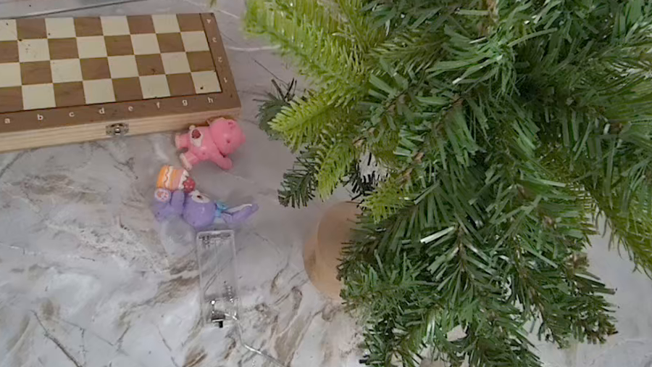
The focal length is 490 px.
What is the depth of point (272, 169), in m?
0.503
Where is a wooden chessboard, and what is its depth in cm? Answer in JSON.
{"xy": [64, 77], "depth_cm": 45.1}
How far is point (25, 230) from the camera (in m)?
0.412
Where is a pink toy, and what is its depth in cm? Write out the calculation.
Position in the image: (209, 141)
Edges: (176, 143), (241, 143)
Apparent size = 241 - 176 = 65 px
Real size ≈ 6.3 cm
Distance from the camera = focal length * real size / apparent size = 490 * 6.3 / 65 = 47.5 cm
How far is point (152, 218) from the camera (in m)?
0.445
